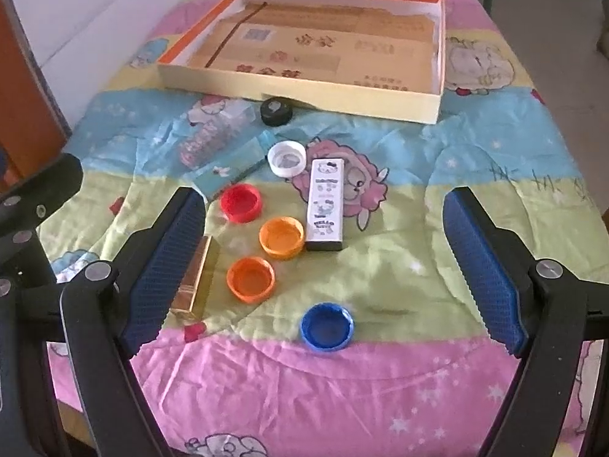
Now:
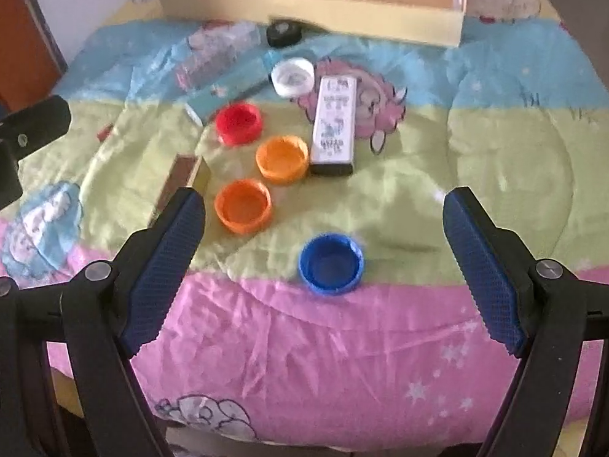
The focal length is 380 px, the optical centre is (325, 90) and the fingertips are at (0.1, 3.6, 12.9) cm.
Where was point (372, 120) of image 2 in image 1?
[358, 200]
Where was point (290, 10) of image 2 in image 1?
[282, 89]
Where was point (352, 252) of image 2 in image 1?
[343, 318]
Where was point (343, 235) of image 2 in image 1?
[335, 303]
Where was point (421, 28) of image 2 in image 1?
[403, 107]
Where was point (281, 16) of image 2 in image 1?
[273, 94]
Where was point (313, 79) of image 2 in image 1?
[305, 159]
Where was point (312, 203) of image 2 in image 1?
[308, 276]
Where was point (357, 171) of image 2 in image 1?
[346, 247]
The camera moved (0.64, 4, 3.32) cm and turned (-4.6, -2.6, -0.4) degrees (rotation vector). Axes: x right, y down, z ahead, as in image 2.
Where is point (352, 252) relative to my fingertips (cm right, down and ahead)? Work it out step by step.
Match in image 1: (343, 318)
Lens distortion: too large to triangulate
Depth ≈ 17.1 cm
Right of the camera ≈ 1.3 cm
Down from the camera ≈ 7.8 cm
Offset = (right, down, depth) - fingertips = (1.3, 7.8, 17.1) - (0.1, 3.6, 12.9) = (1.2, 4.2, 4.2) cm
Between the fingers? no
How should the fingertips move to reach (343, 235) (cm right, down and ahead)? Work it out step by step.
Match in image 1: (335, 303)
Lens distortion: too large to triangulate
Depth ≈ 17.4 cm
Right of the camera ≈ 0.8 cm
Down from the camera ≈ 7.0 cm
Offset = (right, down, depth) - fingertips = (0.8, 7.0, 17.4) - (0.1, 3.6, 12.9) = (0.7, 3.4, 4.5) cm
Between the fingers? no
